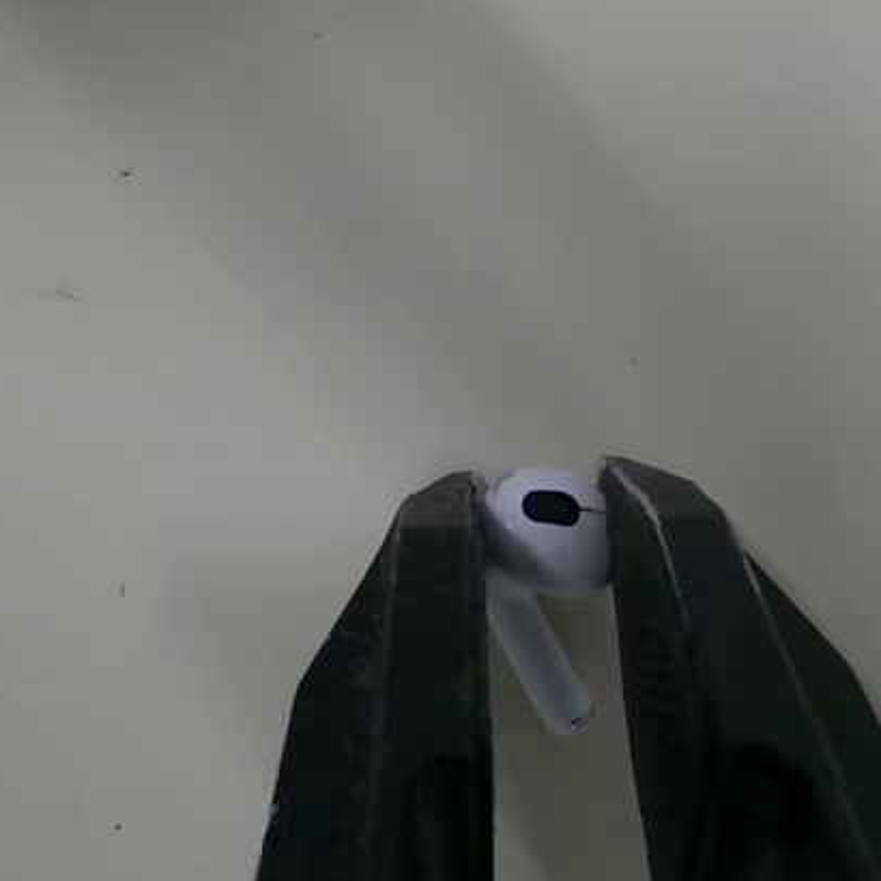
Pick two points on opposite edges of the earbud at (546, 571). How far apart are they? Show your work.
Real span ~ 3.1 cm
Endpoints: (538, 469), (561, 733)
Span in the image = sqrt((561 - 538)**2 + (733 - 469)**2) = 265 px
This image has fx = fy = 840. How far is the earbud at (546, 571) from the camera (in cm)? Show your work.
Distance from the camera = focal length * real span / span in the image = 840 * 3.1 / 265 = 9.8 cm
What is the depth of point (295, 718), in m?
0.065
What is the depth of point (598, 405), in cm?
11.5
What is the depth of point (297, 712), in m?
0.065
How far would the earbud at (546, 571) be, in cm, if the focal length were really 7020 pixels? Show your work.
Distance from the camera = focal length * real span / span in the image = 7020 * 3.1 / 265 = 82.1 cm
